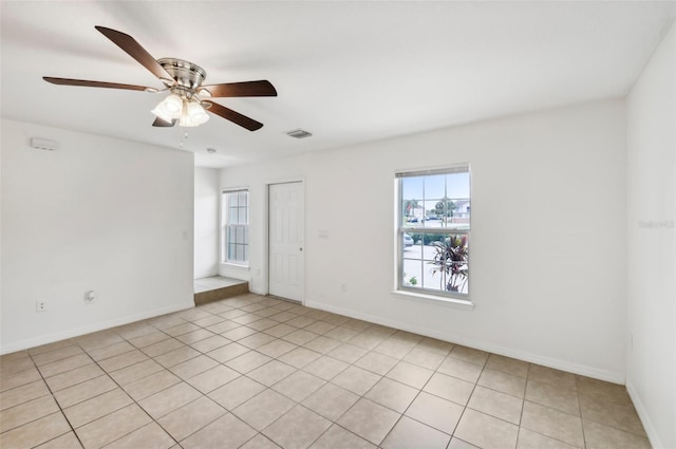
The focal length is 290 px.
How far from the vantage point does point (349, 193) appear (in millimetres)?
4113

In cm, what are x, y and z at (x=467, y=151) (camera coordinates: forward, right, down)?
(314, 139, -79)

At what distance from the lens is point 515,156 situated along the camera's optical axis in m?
2.88

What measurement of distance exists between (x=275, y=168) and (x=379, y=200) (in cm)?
215

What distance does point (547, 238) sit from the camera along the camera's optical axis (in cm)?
272

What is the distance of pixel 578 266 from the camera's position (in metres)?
2.60

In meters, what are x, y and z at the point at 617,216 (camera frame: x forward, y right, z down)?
(2.45, 2.35, -0.07)

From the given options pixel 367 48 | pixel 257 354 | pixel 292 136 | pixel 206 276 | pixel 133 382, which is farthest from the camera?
pixel 206 276

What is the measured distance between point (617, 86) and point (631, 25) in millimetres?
884

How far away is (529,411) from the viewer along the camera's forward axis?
2109 millimetres

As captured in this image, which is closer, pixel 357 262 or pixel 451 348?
pixel 451 348

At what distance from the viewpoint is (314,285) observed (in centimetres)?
455

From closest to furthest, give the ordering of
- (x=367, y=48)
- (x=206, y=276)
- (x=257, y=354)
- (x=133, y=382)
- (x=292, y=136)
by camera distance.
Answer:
(x=367, y=48) < (x=133, y=382) < (x=257, y=354) < (x=292, y=136) < (x=206, y=276)

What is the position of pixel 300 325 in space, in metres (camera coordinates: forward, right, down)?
(3.79, -0.49, 1.32)

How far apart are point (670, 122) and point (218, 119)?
3474mm

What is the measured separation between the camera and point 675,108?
1567 millimetres

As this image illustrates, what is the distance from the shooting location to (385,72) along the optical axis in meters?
2.05

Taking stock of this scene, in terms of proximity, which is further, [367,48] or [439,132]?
[439,132]

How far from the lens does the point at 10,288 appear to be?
3.03 metres

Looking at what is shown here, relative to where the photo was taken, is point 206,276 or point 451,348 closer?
point 451,348

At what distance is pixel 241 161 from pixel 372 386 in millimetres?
4219

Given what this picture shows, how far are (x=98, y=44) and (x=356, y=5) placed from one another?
1516 mm

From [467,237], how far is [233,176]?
14.5ft
